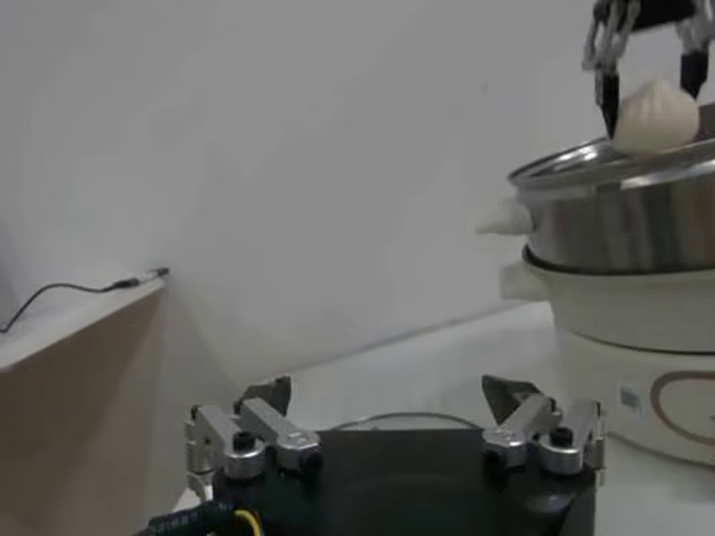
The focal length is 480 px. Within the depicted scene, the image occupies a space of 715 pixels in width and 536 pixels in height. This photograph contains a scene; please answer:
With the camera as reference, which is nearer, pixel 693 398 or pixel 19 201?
pixel 693 398

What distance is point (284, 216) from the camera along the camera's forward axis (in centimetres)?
73.4

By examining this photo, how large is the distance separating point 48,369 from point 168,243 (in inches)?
12.75

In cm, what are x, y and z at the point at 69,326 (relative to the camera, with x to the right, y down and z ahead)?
(-34.0, 6.9, 56.2)

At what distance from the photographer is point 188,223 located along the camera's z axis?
0.75 metres

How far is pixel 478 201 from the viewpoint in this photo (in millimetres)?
704

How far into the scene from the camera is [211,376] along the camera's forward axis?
80.0 cm

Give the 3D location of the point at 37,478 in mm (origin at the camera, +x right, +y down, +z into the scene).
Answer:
(-589, 386, 872)

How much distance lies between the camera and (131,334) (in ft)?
2.62

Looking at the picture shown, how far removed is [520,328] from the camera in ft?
2.11

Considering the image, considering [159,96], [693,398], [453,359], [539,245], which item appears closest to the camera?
[693,398]

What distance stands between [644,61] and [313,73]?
0.46 metres

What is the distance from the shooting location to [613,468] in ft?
1.13

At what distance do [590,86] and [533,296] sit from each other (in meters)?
0.42

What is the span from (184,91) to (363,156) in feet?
0.93

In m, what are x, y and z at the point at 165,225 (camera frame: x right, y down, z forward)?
(-0.303, -0.067, 0.756)

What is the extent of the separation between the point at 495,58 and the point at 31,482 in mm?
1071

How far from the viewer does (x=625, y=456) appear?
13.87 inches

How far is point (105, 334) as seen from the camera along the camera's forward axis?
2.633 ft

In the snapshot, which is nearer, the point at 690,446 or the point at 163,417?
the point at 690,446

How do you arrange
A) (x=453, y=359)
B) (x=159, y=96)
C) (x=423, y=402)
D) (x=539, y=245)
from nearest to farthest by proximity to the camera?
1. (x=539, y=245)
2. (x=423, y=402)
3. (x=453, y=359)
4. (x=159, y=96)

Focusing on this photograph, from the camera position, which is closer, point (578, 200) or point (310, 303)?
point (578, 200)

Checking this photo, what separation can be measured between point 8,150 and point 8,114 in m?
0.06
